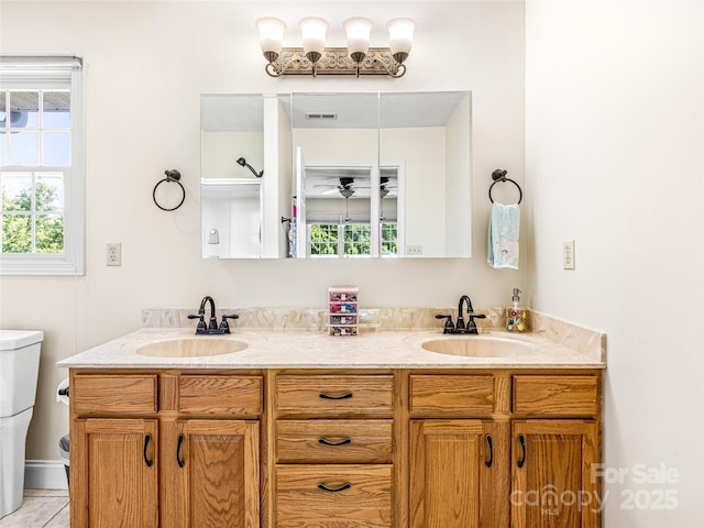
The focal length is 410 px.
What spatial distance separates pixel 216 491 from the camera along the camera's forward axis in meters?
1.45

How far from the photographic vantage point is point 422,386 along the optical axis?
4.77 ft

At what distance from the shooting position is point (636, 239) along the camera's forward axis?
1244 millimetres

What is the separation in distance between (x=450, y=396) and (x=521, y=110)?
145cm

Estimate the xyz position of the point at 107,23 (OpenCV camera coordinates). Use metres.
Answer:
(-1.22, -1.20, 2.05)

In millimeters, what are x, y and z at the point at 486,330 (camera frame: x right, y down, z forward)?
(661, 327, 2020)

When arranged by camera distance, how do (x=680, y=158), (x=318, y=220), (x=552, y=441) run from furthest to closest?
(x=318, y=220), (x=552, y=441), (x=680, y=158)

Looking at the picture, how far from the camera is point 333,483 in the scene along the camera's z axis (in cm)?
144

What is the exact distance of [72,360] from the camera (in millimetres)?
1466

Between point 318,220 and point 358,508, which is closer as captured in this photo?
point 358,508

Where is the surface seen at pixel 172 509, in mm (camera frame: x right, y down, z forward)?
(-637, 870, 1457)

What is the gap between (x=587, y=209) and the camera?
1.50m

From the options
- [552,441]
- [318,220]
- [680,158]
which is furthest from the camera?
[318,220]

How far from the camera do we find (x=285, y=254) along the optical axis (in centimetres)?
198

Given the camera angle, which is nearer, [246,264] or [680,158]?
[680,158]

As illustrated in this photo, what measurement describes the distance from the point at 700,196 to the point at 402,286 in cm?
125

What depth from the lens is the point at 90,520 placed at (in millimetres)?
1470

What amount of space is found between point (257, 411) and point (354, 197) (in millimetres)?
1043

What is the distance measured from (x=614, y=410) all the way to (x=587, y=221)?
657 millimetres

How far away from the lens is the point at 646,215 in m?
1.20

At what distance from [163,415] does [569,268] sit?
1635 millimetres

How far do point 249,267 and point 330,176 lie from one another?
0.61 metres

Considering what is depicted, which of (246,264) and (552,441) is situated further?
(246,264)
